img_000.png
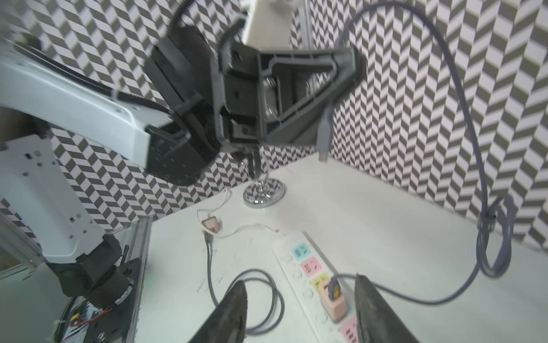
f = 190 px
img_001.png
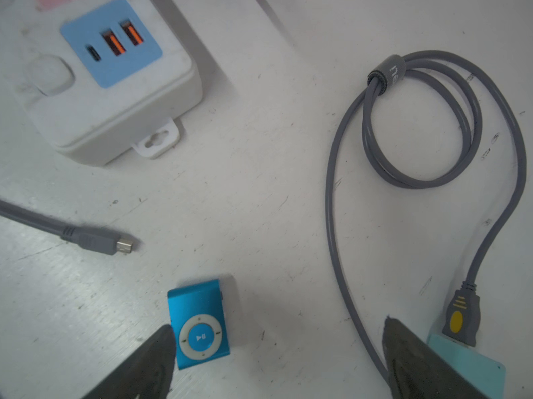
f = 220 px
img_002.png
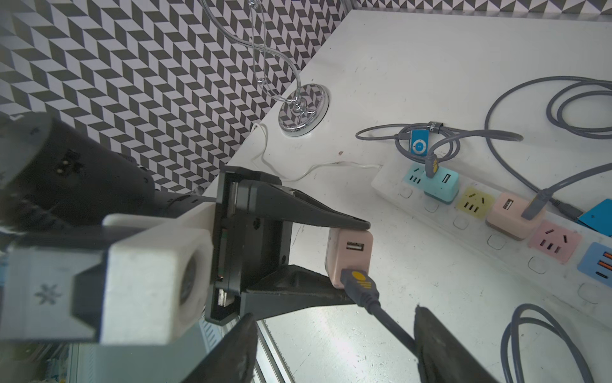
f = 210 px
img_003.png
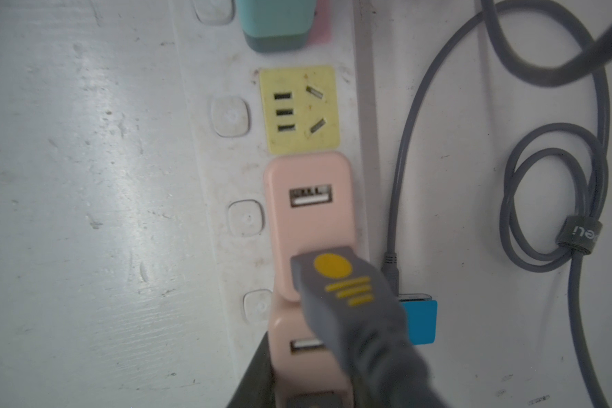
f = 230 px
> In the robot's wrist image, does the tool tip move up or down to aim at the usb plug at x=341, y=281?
up
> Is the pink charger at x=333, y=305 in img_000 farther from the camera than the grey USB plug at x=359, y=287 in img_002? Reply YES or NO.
YES
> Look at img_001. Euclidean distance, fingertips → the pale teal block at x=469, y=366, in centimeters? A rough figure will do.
15
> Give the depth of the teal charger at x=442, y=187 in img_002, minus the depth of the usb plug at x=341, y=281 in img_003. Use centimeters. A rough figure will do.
23
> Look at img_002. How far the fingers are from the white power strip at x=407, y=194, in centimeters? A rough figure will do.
28
